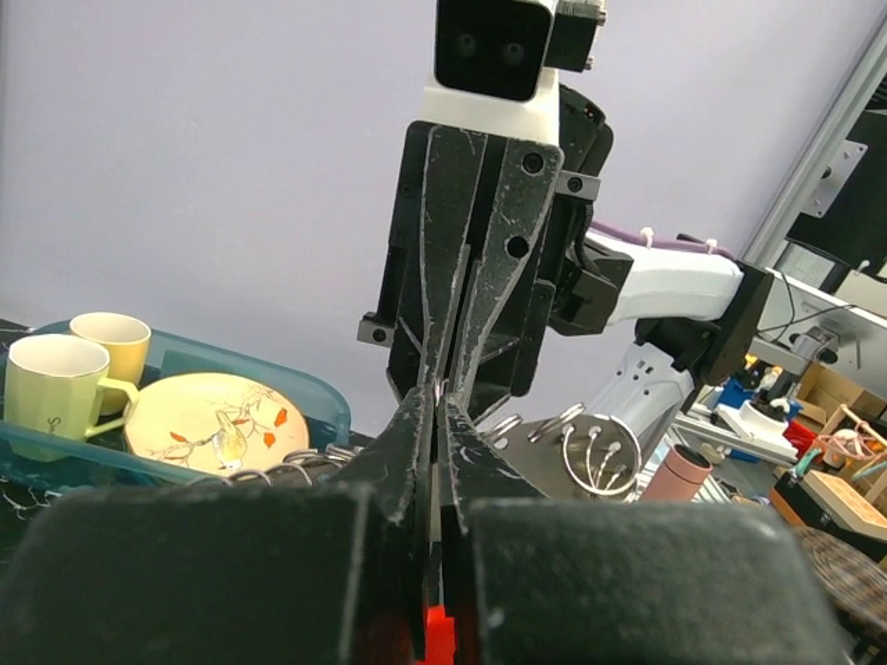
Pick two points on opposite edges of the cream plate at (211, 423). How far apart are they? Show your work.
Physical size ≈ 19.4 cm
Opposite edges: (133, 406), (308, 441)
Size in the image = √((308 − 133)² + (441 − 406)²) = 178 px
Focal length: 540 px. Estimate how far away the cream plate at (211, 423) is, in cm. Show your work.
Distance = focal length × physical size / size in the image = 540 × 19.4 / 178 = 58.9 cm
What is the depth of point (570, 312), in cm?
32.6
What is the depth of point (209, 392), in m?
0.664
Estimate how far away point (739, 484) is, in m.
3.011
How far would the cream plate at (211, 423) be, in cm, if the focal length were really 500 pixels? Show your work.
Distance = focal length × physical size / size in the image = 500 × 19.4 / 178 = 54.5 cm
